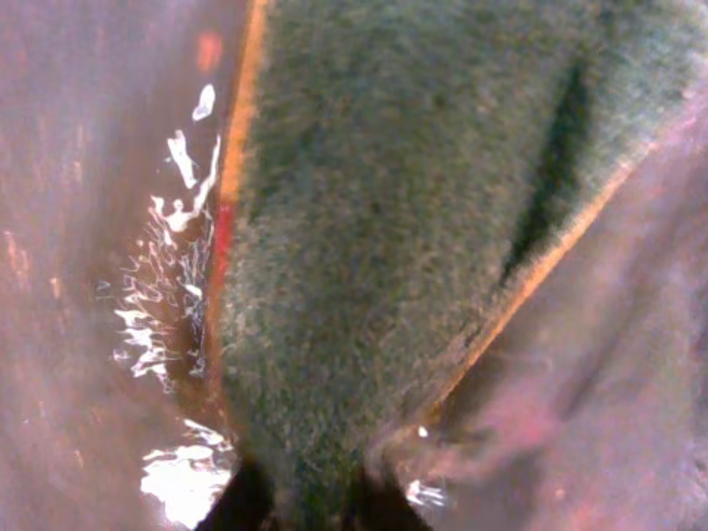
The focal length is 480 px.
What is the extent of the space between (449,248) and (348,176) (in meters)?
0.022

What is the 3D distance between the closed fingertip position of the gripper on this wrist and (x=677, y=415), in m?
0.070

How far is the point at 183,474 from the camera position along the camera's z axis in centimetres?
9.2

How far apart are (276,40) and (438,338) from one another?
5.9 centimetres

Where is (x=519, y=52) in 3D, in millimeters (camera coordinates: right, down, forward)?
(26, -34, 78)

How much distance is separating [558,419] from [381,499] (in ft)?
0.167

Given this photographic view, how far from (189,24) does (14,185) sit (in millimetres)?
40

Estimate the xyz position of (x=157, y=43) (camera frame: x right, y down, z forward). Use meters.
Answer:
(-0.030, -0.034, 0.071)

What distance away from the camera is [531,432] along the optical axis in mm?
99

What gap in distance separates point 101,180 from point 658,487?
0.397ft

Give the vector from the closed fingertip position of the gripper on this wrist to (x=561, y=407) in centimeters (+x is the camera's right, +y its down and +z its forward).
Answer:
(4.9, -0.7, 0.2)

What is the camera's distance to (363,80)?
77 millimetres

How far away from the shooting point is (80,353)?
84 mm

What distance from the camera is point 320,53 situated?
2.96 inches

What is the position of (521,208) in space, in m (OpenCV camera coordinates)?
(0.029, -0.010, 0.086)

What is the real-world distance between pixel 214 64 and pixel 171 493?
82 mm

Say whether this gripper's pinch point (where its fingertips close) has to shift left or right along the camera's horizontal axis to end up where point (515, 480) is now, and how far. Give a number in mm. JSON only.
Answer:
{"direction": "right", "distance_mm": 42}

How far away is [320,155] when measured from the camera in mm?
80

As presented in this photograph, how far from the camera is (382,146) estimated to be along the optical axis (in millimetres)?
80

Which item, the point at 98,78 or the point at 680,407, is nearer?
the point at 98,78

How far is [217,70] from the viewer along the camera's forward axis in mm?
74

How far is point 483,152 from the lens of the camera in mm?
83
